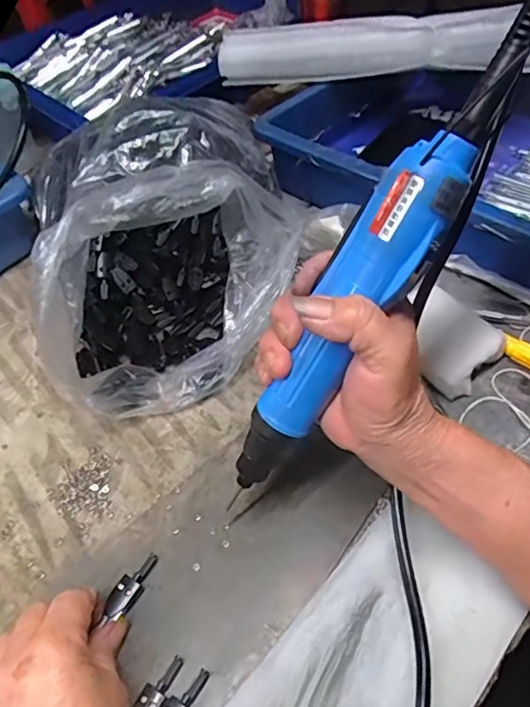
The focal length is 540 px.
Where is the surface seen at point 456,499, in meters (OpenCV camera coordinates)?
(0.098, 0.075, 0.278)

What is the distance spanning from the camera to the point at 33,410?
0.422m

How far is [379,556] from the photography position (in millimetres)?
318

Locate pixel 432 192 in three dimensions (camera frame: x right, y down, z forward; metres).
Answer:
(0.072, -0.069, 0.232)

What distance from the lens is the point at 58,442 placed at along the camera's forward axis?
1.320 ft

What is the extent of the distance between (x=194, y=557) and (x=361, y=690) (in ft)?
0.395

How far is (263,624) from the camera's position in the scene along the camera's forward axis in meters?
0.312

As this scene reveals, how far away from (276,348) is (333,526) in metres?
0.136

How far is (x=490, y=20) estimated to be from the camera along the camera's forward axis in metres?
0.480

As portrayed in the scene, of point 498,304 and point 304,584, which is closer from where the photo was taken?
point 304,584

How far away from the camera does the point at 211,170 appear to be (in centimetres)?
33.4

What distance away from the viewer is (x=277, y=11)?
0.657m

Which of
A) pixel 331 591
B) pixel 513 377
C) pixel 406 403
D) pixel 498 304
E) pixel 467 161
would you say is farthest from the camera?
pixel 498 304

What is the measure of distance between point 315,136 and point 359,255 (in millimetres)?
373

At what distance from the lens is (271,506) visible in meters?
0.359

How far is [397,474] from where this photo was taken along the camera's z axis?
28.6cm

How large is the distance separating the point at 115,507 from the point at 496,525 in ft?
0.780

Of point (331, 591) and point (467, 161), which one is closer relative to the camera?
point (467, 161)

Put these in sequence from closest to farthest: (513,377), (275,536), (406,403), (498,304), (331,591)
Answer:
(406,403)
(331,591)
(275,536)
(513,377)
(498,304)

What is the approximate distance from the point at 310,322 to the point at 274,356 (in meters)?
0.038

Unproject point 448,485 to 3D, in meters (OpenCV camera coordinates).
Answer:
(0.094, 0.067, 0.277)

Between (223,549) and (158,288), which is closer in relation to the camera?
(223,549)

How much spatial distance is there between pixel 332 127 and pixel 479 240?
10.24 inches
